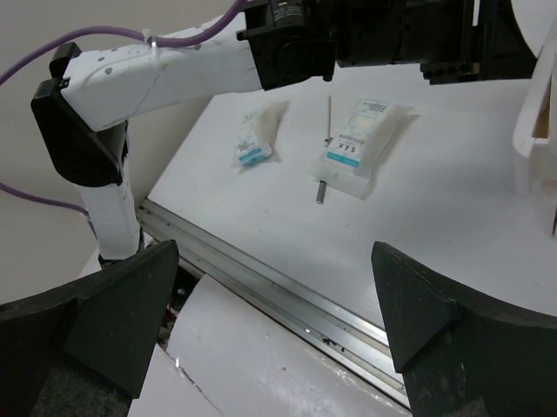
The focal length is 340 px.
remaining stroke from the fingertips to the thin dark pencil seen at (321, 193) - 0.30 m
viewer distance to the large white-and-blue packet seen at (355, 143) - 0.53 m
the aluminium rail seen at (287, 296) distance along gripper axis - 0.15 m
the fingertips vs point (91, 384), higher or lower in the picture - higher
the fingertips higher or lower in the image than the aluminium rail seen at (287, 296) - higher
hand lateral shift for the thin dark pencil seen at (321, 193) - right by 0.06 m
